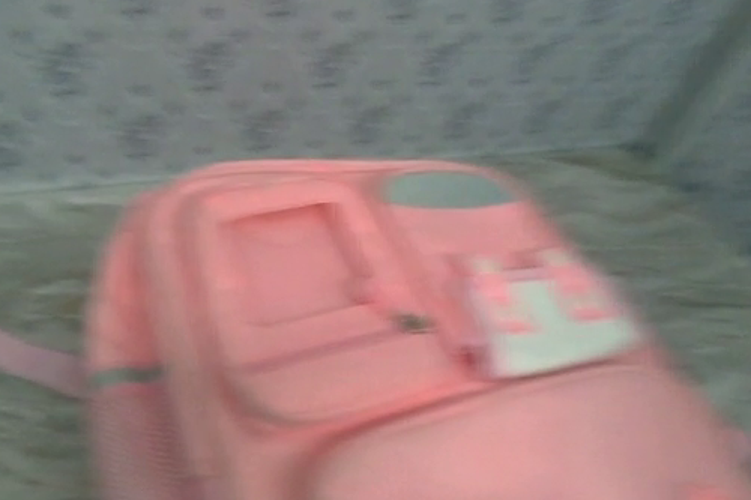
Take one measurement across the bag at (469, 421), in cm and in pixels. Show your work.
Physical size ≈ 33.7 cm
Endpoints: (92, 421), (723, 421)
Apparent size = 723 - 92 = 631 px
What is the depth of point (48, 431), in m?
0.372
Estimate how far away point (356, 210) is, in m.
0.353
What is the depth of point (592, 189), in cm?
66.8
